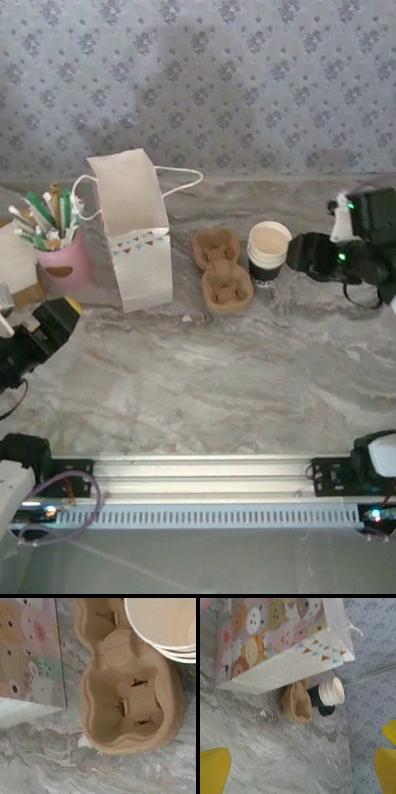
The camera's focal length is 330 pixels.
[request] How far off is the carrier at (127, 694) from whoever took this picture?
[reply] about 37.1 cm
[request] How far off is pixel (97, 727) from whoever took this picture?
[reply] about 34.6 cm
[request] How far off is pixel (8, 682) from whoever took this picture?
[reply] about 36.9 cm
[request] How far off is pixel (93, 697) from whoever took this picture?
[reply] about 34.9 cm
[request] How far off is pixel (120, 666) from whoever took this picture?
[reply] about 33.9 cm
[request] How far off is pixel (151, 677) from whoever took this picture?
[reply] about 35.6 cm
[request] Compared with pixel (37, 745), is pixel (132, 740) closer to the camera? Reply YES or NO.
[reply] YES
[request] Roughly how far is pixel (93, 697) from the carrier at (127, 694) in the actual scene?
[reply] about 4.4 cm
